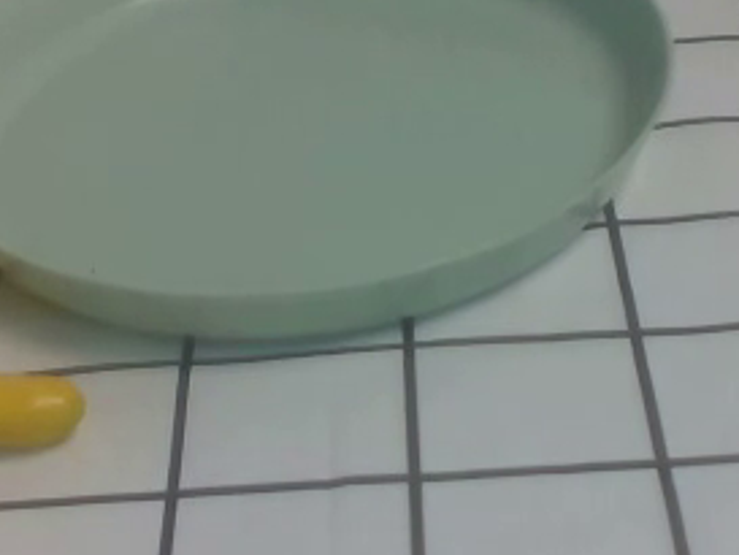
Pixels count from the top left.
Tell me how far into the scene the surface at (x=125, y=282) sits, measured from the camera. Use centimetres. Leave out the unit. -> 35.5
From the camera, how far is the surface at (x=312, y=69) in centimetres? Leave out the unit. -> 45.3
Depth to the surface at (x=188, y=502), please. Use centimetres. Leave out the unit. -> 32.7
